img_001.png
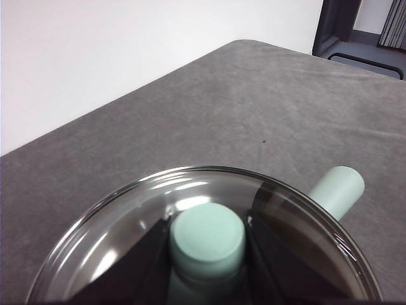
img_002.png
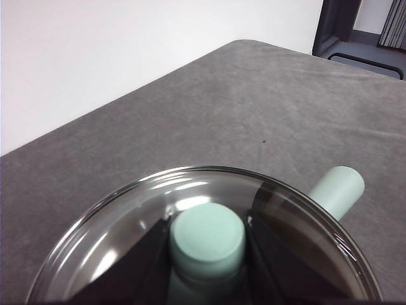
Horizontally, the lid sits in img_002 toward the left.
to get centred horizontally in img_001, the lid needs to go right.
